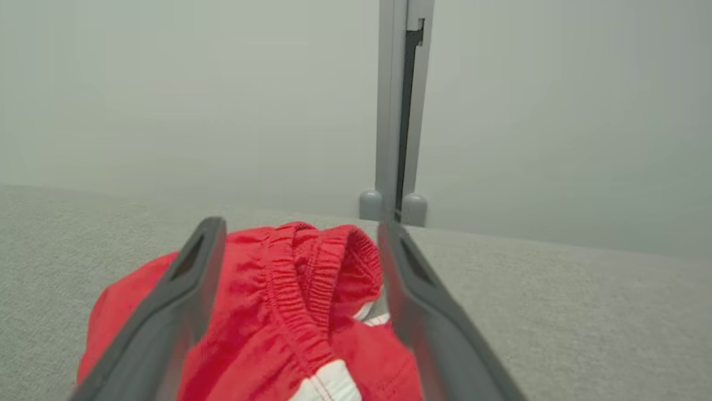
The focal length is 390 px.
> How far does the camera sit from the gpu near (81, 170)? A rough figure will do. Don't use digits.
Not found.
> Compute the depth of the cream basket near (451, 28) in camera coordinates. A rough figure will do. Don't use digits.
Cream basket not found.
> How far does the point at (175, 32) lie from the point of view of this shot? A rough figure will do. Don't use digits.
Twenty-three inches.
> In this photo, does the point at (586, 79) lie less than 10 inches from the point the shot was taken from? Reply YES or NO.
NO.
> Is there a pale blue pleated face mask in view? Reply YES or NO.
NO.
